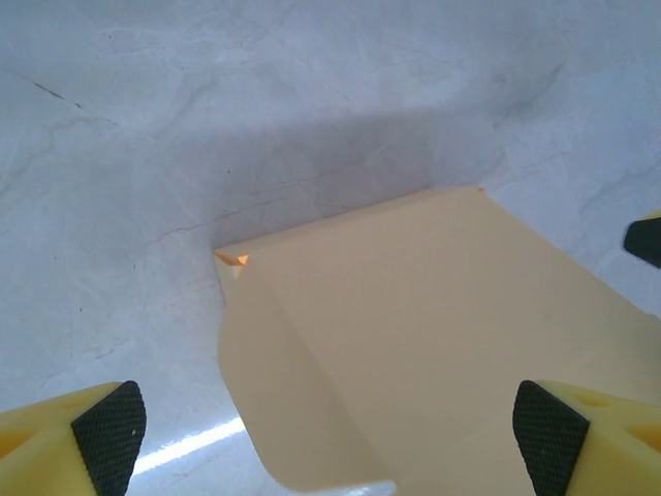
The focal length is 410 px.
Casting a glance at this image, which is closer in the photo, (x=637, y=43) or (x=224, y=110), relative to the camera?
(x=224, y=110)

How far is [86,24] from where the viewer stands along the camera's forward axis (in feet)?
0.547

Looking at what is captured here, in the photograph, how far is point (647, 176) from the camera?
411 mm

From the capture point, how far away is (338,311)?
0.523 feet

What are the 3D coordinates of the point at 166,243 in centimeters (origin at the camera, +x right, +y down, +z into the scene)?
(-7.5, -0.3, 19.3)

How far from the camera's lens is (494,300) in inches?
6.76

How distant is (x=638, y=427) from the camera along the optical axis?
69 mm

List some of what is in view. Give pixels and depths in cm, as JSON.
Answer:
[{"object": "box", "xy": [434, 331], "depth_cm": 15.6}]

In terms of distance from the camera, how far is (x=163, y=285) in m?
0.195

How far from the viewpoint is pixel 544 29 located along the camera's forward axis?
0.306m

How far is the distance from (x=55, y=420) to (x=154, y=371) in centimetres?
13.5

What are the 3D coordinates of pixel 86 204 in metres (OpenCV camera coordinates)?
(-0.104, -0.020, 0.175)

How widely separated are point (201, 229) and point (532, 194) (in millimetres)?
261

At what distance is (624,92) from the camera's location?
0.371 meters

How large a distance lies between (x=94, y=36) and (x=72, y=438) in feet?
0.546

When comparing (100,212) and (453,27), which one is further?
(453,27)

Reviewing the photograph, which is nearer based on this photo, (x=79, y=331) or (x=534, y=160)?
(x=79, y=331)

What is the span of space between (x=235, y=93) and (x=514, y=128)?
0.214 metres
